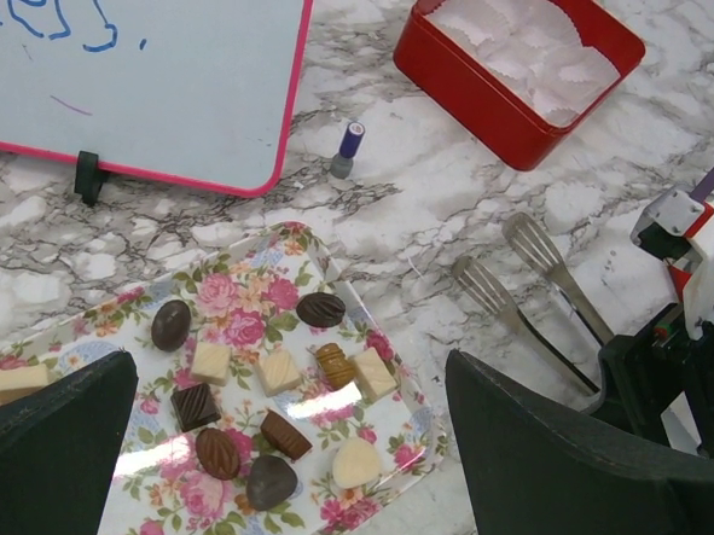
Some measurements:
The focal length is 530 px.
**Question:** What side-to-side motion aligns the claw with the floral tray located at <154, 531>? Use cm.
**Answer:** Left 9.2 centimetres

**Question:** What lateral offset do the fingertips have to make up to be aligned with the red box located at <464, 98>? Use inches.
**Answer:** Right 5.9 inches

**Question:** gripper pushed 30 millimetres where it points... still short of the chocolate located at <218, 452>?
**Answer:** Yes

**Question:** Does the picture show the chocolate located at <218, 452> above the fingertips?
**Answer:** No

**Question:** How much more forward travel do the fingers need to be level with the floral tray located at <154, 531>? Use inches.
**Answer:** Around 0.6 inches

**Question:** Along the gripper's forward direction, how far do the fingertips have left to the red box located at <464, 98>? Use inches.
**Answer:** Around 14.6 inches

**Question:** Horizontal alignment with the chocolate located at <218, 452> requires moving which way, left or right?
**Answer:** Left

